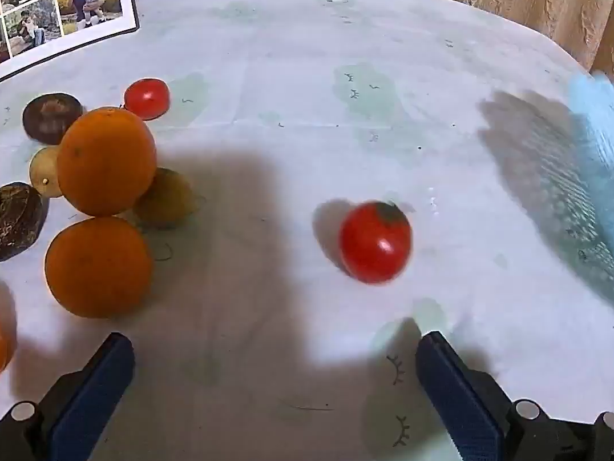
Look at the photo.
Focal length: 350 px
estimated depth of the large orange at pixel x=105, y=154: 101 mm
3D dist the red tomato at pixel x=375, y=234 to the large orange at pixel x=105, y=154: 91 mm
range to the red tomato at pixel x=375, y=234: 111 mm
